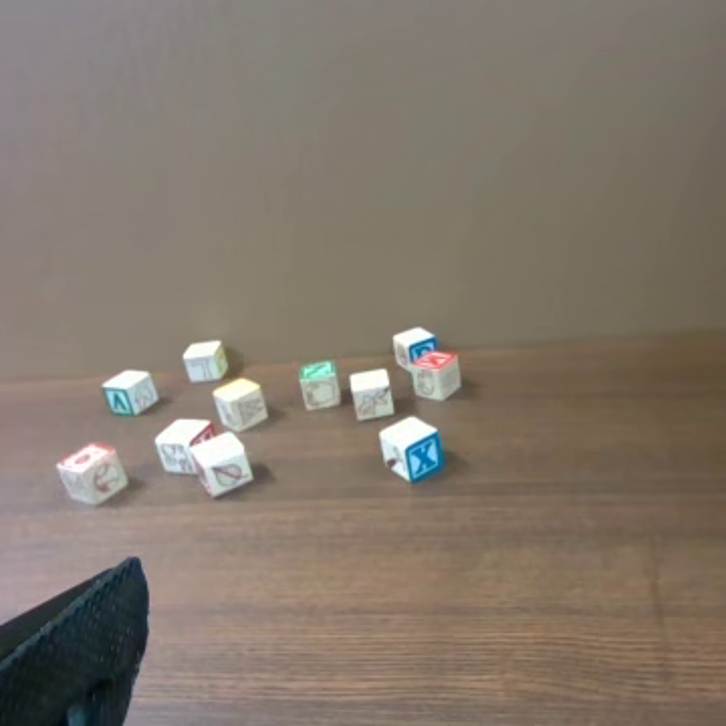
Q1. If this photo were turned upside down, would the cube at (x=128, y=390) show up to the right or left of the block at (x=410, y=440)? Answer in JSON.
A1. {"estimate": "right"}

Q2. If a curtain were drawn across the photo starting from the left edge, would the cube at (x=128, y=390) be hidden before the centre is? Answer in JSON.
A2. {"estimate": "yes"}

